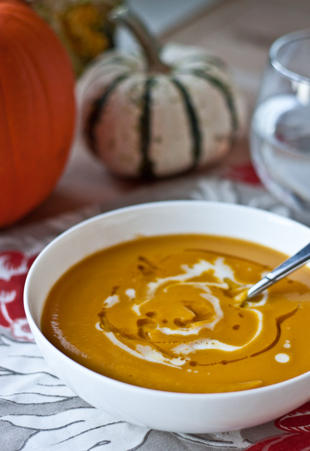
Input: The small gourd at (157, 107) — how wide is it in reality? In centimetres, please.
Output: Roughly 9.7cm.
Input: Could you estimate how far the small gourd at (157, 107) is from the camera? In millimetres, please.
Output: I'd estimate 485mm.
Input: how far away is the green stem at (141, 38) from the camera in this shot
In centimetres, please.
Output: The camera is 50.1cm from the green stem at (141, 38).
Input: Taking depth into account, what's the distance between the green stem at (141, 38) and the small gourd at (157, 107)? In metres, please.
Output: The distance is about 0.048m.
